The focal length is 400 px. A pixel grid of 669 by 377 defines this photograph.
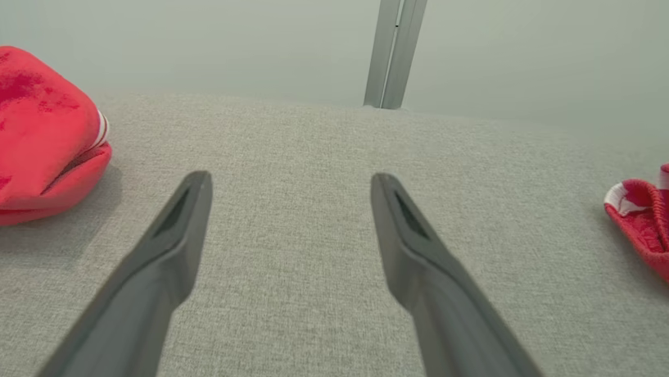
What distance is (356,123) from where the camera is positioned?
16.32 inches

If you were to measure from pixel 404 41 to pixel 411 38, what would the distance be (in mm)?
11

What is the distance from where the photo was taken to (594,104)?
0.77 metres

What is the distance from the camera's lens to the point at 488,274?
0.854 ft

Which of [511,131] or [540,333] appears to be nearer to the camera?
[540,333]

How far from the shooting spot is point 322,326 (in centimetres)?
21.5

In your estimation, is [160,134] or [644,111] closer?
[160,134]

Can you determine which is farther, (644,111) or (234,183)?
(644,111)

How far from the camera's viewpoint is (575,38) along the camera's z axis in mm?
703

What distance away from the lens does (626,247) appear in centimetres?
29.6

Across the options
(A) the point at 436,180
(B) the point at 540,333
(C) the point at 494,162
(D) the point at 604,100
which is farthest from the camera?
(D) the point at 604,100

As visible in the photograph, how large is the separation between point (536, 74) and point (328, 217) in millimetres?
621

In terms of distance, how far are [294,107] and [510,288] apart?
275 mm

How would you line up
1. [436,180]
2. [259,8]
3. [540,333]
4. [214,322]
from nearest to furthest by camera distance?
[214,322], [540,333], [436,180], [259,8]

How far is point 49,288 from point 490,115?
0.75 m

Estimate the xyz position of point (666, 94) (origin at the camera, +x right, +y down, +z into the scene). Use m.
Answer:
(0.585, -0.167, 0.765)

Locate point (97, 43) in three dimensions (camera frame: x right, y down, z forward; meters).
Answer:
(-0.436, -0.268, 0.671)

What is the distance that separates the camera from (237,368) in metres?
0.19

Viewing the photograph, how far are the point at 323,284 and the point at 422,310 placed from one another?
16.2cm

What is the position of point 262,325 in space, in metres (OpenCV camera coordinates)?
(-0.038, 0.072, 0.211)

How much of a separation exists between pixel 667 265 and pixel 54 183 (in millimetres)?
353

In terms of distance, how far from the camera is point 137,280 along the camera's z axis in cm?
6.9

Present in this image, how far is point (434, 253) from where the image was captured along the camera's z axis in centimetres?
8.2
